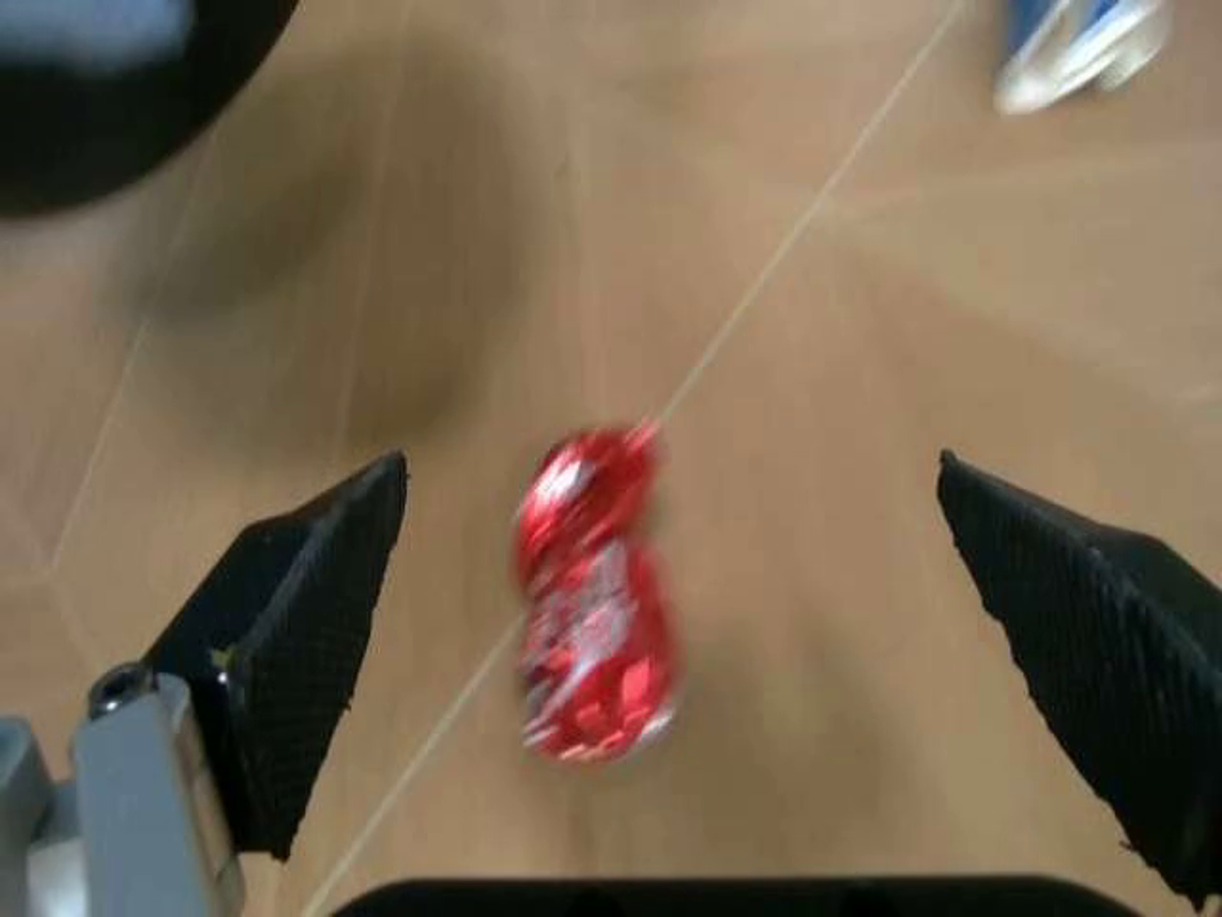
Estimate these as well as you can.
What's the actual width across the crushed red can? In meters, please. Return JSON. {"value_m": 0.053}
distance from camera to the crushed red can? In meters, please. Return JSON. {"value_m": 0.227}
